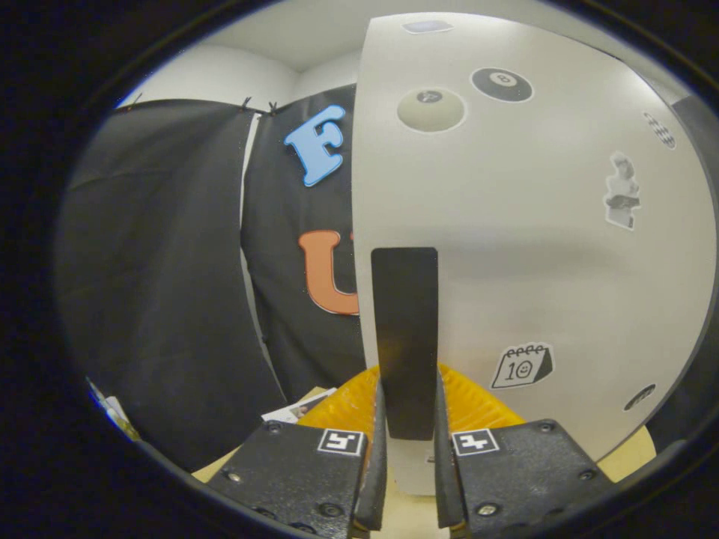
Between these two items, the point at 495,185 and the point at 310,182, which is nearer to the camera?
the point at 495,185

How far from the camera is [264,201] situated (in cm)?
90.0

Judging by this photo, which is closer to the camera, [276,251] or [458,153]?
[458,153]

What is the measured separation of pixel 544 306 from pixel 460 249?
0.238 ft

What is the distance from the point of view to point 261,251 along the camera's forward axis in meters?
0.901

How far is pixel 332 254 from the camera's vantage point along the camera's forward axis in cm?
77.2

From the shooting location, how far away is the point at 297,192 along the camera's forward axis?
84.6 centimetres

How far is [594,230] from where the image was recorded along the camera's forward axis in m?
0.104

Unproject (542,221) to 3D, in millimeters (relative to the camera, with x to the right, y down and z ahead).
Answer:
(112, -37, 119)

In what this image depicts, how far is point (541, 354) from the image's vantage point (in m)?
0.129

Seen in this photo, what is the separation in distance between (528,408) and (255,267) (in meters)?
0.963

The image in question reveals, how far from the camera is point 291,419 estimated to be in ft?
1.661

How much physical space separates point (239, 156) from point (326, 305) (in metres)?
0.842

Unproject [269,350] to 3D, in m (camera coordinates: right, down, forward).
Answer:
(-0.398, 0.382, 0.945)

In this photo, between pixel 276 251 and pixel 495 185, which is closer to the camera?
pixel 495 185

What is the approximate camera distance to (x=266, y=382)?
0.919 metres

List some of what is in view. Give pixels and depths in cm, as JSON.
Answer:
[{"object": "dark door handle", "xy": [405, 337], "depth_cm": 12.1}, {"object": "pale shoe cabinet door", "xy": [535, 247], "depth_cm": 12.3}]

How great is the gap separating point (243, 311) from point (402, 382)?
93.0 centimetres
